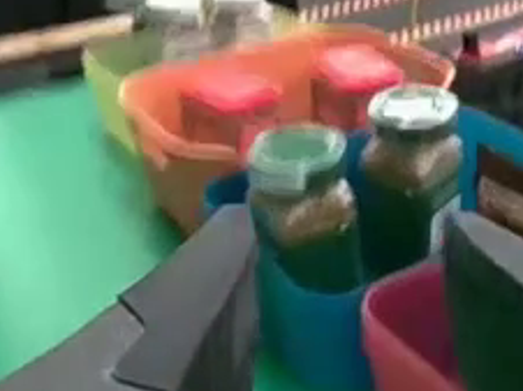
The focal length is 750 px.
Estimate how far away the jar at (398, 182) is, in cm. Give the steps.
Real size ~ 4.8 cm
Endpoints: (364, 182), (459, 182)
Size in the image = 459 - 364 = 95 px
Depth = focal length * real size / size in the image = 750 * 4.8 / 95 = 37.9 cm
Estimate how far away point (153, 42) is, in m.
0.62
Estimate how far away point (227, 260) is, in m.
0.09
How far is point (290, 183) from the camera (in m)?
0.33
